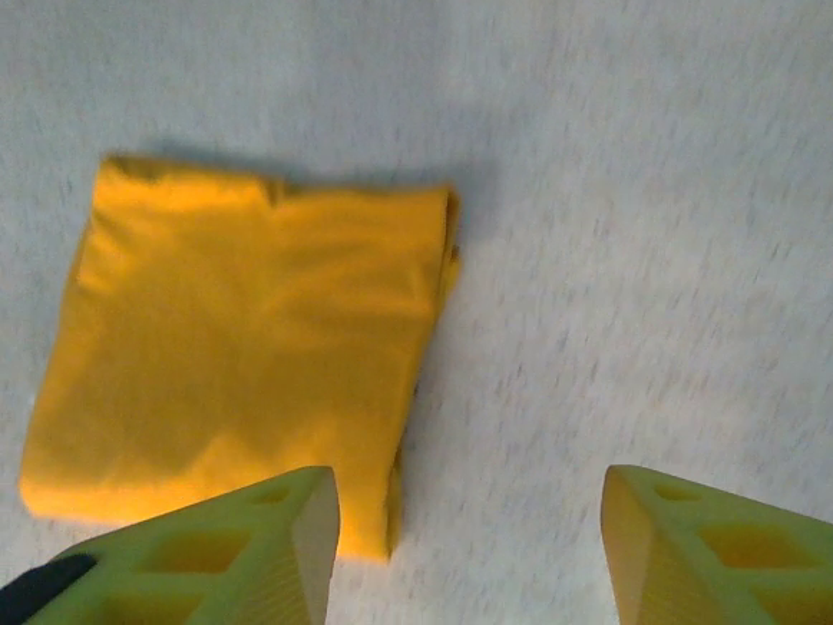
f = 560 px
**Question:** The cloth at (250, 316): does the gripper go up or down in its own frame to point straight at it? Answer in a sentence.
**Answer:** The gripper should go down.

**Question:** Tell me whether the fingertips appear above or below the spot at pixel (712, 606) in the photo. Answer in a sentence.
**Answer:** In the photo, the fingertips are above the spot at pixel (712, 606).

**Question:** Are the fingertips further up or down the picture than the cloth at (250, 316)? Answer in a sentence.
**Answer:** In the picture, the fingertips appear further down.

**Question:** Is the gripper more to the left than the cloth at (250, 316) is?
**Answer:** Nope

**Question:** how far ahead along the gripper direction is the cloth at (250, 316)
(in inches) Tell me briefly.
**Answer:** 8.8 inches in the pointing direction.

